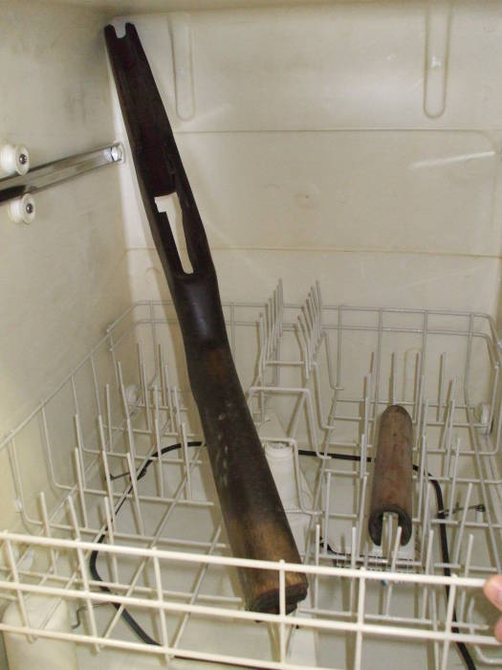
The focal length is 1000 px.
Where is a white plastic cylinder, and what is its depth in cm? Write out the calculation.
Position in the image: (283, 472)
Opposite edges: (275, 442), (293, 508)
Apparent size = √((293 − 275)² + (508 − 442)²) = 68 px
Physical size ≈ 8.5 cm
Distance = focal length × physical size ÷ apparent size = 1000 × 8.5 ÷ 68 = 125.0 cm
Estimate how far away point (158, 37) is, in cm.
141.5
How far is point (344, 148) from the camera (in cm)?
142.7
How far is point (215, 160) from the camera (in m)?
1.468
